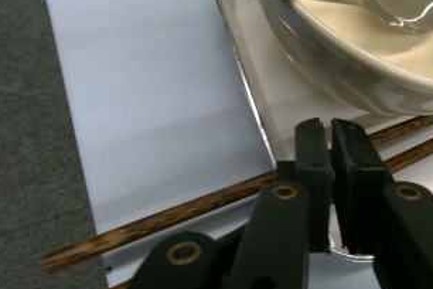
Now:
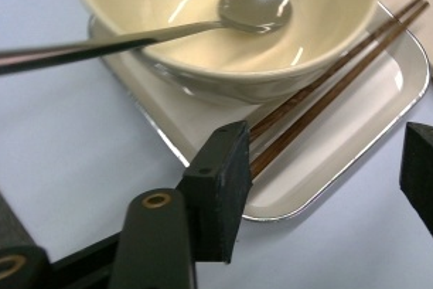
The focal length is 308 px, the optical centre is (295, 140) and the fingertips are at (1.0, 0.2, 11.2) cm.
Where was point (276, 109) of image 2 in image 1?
[392, 126]
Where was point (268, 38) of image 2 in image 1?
[404, 40]
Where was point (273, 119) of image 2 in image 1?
[387, 137]
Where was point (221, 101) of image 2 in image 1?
[334, 92]
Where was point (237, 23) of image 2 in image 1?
[379, 7]
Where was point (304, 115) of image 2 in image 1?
[423, 144]
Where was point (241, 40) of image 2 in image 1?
[373, 30]
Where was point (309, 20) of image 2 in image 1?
out of view
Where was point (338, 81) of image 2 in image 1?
out of view
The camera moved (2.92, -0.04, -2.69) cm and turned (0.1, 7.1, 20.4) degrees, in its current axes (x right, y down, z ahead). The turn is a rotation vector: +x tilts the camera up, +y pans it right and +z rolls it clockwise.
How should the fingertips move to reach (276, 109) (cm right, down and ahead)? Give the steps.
Same point in image 1: (392, 126)
Lens distortion: small
Without the rotation = (392, 126) rotated by (-0.1, -7.1, -20.4) degrees = (342, 102)
Parallax in x = 342 - 276 = 66 px
Pixels from centre = 342 - 295 = 47 px
Depth = (focal length * move right - pixels from centre * move ahead) / parallax = (308 * 2.92 - 47 * (-2.69)) / 66 = (899.36 - (-126.43)) / 66 = 1025.79 / 66 = 15.5 cm
Right of the camera = (x - centre x) * depth / focal length = (276 - 295) * 15.5 / 308 = -1.0 cm
Down from the camera = (y - centre y) * depth / focal length = (109 - 140) * 15.5 / 308 = -1.6 cm
From the fingertips = (right, down, depth) - fingertips = (-1.0, -1.6, 15.5) - (1.0, 0.2, 11.2) = (-2.0, -1.8, 4.3) cm
If I closed now, would that point be between the fingertips? no
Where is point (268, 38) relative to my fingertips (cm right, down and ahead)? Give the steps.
Same point in image 1: (404, 40)
Lens distortion: small
Without the rotation = (404, 40) rotated by (-0.1, -7.1, -20.4) degrees = (324, 19)
Parallax in x = 324 - 268 = 56 px
Pixels from centre = 324 - 295 = 29 px
Depth = (focal length * move right - pixels from centre * move ahead) / parallax = (308 * 2.92 - 29 * (-2.69)) / 56 = (899.36 - (-78.01)) / 56 = 977.37 / 56 = 17.5 cm
Right of the camera = (x - centre x) * depth / focal length = (268 - 295) * 17.5 / 308 = -1.5 cm
Down from the camera = (y - centre y) * depth / focal length = (38 - 140) * 17.5 / 308 = -5.8 cm
From the fingertips = (right, down, depth) - fingertips = (-1.5, -5.8, 17.5) - (1.0, 0.2, 11.2) = (-2.5, -6.0, 6.3) cm
If I closed now, would that point be between the fingertips? no
